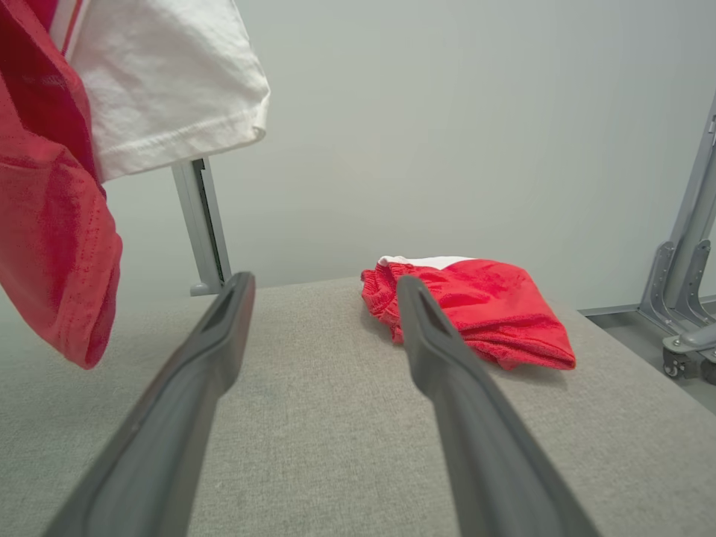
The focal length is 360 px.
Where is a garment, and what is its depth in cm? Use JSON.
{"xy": [158, 53], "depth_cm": 19.2}
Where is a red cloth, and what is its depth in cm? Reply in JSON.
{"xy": [483, 289], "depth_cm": 36.3}
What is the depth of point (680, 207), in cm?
74.4
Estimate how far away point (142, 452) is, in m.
0.06
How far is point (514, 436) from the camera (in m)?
0.06
